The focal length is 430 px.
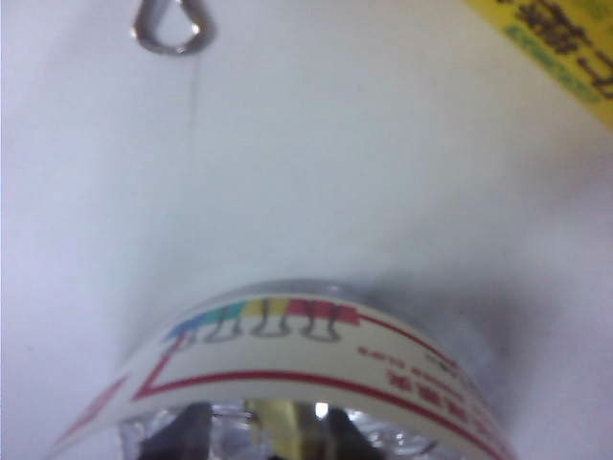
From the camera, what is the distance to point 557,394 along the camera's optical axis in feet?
0.34

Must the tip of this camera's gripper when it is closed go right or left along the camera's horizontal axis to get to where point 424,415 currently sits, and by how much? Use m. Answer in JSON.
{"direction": "right", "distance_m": 0.028}

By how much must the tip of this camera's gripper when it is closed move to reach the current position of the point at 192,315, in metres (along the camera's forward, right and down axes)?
(0.001, -0.018, -0.018)

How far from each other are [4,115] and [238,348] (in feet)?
0.25

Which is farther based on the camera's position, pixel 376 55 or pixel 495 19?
pixel 376 55

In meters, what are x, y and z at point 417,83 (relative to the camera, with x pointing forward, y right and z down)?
(0.091, 0.022, -0.030)

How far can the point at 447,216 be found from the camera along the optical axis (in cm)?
9.7

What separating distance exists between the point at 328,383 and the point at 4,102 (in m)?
0.09

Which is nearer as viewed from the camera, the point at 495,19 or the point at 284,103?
the point at 495,19

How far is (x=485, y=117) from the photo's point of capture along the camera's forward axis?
0.301 ft

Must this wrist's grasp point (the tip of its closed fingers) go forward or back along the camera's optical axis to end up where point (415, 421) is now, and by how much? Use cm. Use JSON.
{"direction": "back", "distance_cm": 2.5}

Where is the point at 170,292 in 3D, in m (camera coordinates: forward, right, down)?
(0.106, -0.034, 0.016)

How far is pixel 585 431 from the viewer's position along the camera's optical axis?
4.21 inches

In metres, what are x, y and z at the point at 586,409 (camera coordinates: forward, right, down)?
(0.105, 0.066, 0.044)

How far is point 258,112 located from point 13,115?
56mm

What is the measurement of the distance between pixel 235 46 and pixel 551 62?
60mm

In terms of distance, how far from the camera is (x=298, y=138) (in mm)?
95

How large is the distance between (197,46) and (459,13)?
0.05 m

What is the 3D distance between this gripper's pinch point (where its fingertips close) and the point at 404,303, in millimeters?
37

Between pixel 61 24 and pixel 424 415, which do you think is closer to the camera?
pixel 424 415

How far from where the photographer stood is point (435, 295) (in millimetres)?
101

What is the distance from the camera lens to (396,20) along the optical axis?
0.09 m

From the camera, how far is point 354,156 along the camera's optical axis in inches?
3.75

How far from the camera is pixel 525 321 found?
10.1cm

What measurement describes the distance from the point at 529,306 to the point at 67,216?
0.358 feet
